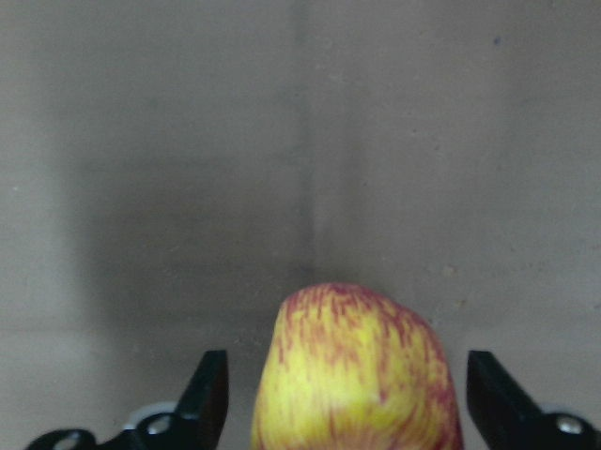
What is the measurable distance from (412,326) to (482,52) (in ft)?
0.304

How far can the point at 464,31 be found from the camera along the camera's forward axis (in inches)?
5.59

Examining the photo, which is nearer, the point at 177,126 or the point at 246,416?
the point at 177,126

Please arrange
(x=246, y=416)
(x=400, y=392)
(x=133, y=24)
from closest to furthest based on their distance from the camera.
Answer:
(x=400, y=392) → (x=133, y=24) → (x=246, y=416)

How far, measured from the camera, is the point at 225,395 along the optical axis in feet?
0.489

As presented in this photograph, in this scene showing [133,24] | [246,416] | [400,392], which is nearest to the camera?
[400,392]

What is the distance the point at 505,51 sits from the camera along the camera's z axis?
0.143 metres

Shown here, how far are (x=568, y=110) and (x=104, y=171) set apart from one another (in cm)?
16.2

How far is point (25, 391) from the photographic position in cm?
17.5

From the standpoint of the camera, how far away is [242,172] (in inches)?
6.05

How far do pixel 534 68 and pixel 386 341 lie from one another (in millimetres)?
103

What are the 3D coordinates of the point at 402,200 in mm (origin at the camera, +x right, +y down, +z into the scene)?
(35, -9, 154)

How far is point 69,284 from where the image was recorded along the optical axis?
0.165 metres

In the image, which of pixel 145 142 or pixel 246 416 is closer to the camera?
pixel 145 142

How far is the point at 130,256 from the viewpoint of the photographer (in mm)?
162

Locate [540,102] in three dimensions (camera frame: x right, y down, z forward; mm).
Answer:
(80, -41, 146)

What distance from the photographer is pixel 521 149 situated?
150 millimetres

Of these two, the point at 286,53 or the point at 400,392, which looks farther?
the point at 286,53

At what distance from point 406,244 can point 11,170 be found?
14.5 cm

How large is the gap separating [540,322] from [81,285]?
0.174 meters

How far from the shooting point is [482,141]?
0.490 feet

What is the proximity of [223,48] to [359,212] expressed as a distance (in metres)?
0.073

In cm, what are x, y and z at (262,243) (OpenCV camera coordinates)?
(-1.5, 0.7, 15.9)
